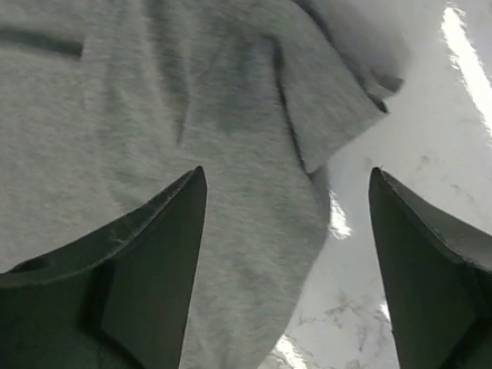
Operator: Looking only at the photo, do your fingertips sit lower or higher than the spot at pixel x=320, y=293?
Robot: In the photo, the fingertips appear higher than the spot at pixel x=320, y=293.
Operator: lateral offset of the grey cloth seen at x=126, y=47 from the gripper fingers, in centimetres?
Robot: Maybe 9.5 cm to the left.
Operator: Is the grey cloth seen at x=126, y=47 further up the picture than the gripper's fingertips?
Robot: Yes.
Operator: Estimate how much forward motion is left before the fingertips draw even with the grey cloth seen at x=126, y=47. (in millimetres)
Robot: 120 mm or so.
